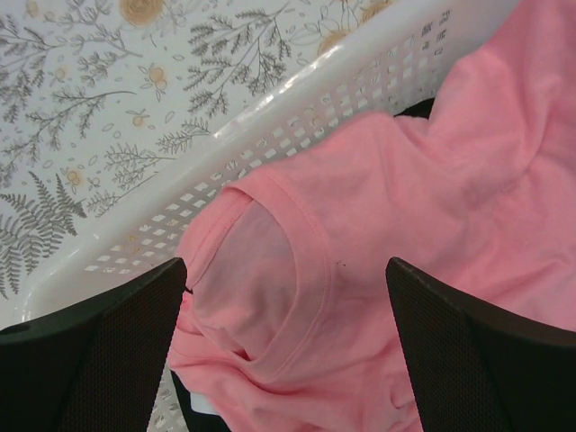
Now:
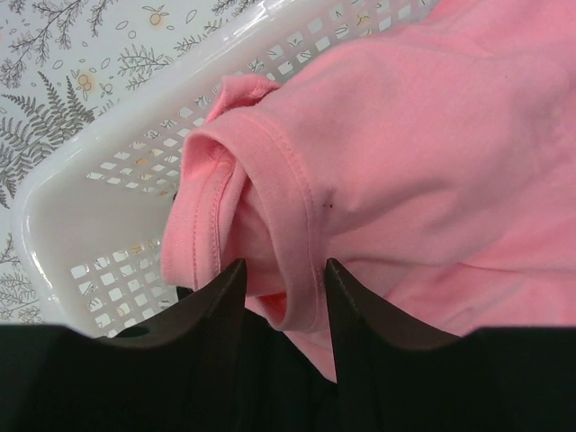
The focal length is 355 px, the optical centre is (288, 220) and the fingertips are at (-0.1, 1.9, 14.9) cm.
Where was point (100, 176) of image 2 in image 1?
[96, 268]
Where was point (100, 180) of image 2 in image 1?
[95, 271]
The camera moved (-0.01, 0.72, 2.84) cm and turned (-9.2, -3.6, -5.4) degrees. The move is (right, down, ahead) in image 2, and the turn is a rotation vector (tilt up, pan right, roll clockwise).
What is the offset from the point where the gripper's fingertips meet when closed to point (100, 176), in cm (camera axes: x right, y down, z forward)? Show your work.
Match in image 1: (96, 268)
Lens distortion: small
Without the rotation = (96, 268) rotated by (9.2, 3.6, 5.4) degrees = (124, 194)
Shift in x = 124 - 100 = 24 px
Pixels from centre = 124 - 288 = -164 px
Depth = (focal length * move right - pixels from centre * move ahead) / shift = (355 * (-0.01) - (-164) * 2.84) / 24 = (-3.55 - (-465.76)) / 24 = 462.21 / 24 = 19.3 cm
Right of the camera = (x - centre x) * depth / focal length = (100 - 288) * 19.3 / 355 = -10.2 cm
Down from the camera = (y - centre y) * depth / focal length = (176 - 220) * 19.3 / 355 = -2.4 cm
From the fingertips = (right, down, depth) - fingertips = (-10.2, -2.4, 19.3) - (-0.1, 1.9, 14.9) = (-10.1, -4.3, 4.4) cm
If I closed now, would that point be between the fingertips? no
